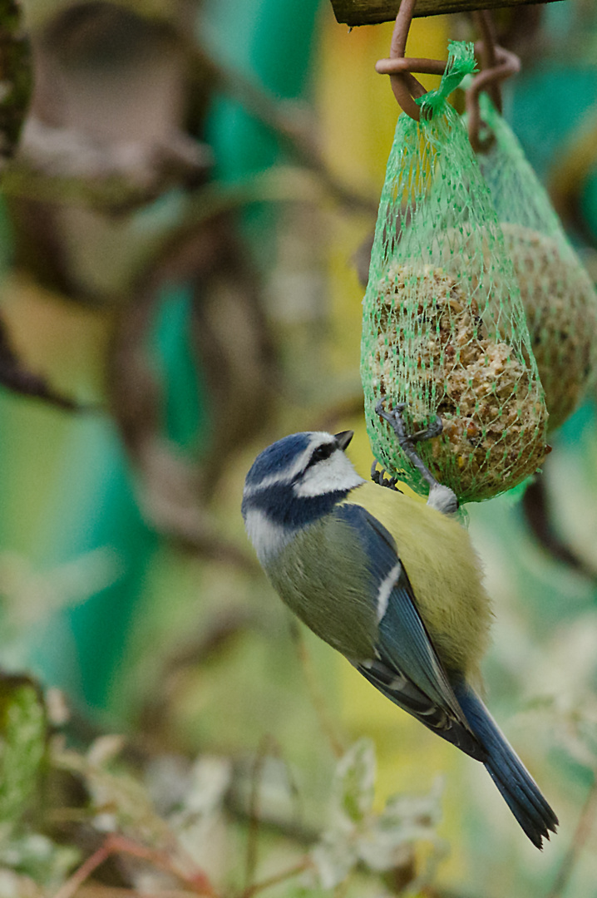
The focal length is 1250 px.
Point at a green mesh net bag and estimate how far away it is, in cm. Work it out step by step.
Location: (447, 315)
Opposite edges: (451, 46), (469, 498)
Apparent size = √((469 − 451)² + (498 − 46)²) = 452 px
Physical size ≈ 10.3 cm
Distance from the camera = focal length × physical size ÷ apparent size = 1250 × 10.3 ÷ 452 = 28.5 cm
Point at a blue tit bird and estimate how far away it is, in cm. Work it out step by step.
Location: (386, 594)
Opposite edges: (278, 442), (555, 831)
Apparent size = √((555 − 278)² + (831 − 442)²) = 478 px
Physical size ≈ 11.5 cm
Distance from the camera = focal length × physical size ÷ apparent size = 1250 × 11.5 ÷ 478 = 30.1 cm
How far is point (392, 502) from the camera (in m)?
0.305
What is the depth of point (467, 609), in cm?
30.5
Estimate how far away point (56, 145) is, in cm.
38.7
